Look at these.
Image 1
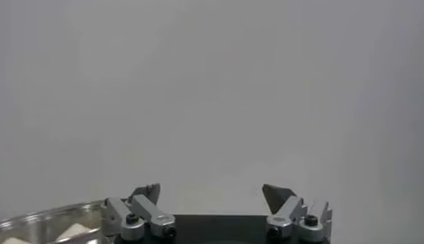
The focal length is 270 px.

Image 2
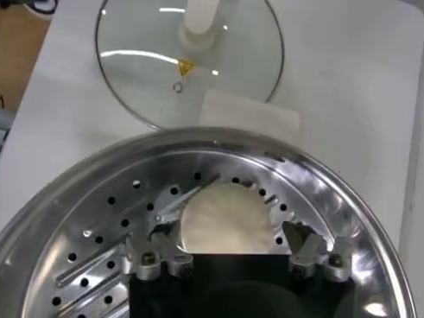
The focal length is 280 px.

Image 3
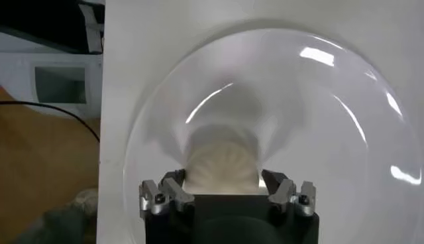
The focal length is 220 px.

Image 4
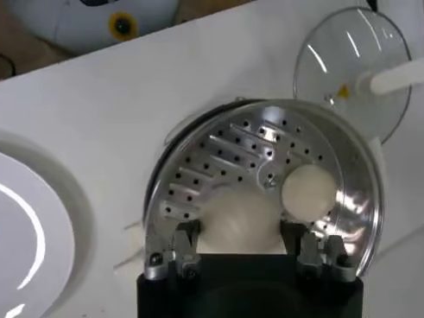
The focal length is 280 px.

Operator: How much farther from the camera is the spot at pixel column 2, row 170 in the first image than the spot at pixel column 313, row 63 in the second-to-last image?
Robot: 568 millimeters
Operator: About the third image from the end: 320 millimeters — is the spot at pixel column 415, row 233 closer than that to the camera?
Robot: nope
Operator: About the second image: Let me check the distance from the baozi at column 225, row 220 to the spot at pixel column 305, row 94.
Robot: 301 millimeters
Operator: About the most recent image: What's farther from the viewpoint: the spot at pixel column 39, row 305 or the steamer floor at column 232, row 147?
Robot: the spot at pixel column 39, row 305
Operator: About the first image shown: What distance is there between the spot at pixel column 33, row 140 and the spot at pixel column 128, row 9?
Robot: 484 millimeters
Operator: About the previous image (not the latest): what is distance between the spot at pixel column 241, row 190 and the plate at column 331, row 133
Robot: 124 millimeters
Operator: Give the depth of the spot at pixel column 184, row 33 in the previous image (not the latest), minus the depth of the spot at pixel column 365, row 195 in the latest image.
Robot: -121 millimeters
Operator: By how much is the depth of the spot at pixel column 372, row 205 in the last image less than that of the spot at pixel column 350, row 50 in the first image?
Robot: 259 millimeters
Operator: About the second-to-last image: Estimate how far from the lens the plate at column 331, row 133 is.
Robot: 250 millimeters
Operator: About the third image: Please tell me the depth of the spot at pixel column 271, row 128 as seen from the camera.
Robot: 248 millimeters
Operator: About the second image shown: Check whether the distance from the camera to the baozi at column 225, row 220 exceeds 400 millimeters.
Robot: nope
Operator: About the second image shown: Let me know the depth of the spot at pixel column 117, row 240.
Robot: 256 millimeters
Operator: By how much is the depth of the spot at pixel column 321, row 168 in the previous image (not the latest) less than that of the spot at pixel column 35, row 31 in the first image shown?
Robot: 486 millimeters
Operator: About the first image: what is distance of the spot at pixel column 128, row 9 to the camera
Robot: 704 millimeters
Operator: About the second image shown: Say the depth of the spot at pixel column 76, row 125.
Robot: 401 millimeters
